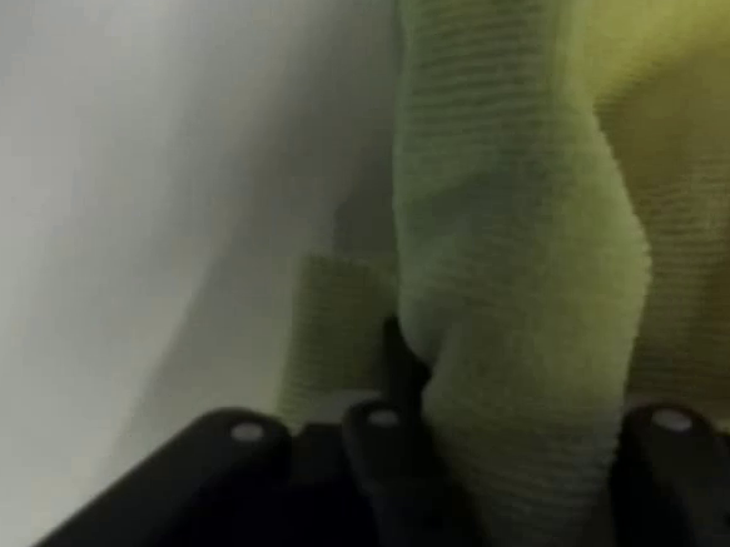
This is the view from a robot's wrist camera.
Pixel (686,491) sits 10.7 cm from the camera.
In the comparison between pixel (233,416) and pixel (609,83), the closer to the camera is pixel (233,416).
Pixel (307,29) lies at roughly 19.1 cm from the camera.
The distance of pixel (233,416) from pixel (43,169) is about 9.5 cm.
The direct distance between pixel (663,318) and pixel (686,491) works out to 5.6 cm.
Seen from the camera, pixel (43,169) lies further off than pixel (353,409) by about 6.1 cm.
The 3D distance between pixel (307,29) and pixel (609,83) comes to 6.6 cm.
